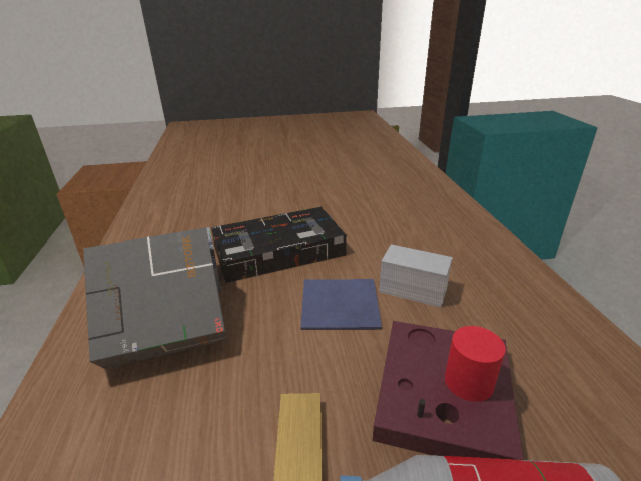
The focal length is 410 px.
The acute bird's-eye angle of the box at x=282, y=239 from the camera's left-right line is 21°.
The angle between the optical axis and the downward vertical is 59°.
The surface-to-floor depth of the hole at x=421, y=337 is 0.003 meters.
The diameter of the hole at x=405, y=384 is 0.012 meters.
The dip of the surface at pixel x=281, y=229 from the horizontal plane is 0°.
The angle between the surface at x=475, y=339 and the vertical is 90°.
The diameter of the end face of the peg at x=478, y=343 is 0.039 meters.
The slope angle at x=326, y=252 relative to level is 90°.
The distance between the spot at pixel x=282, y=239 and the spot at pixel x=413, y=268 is 0.169 meters.
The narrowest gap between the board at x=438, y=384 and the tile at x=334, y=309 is 0.012 meters.
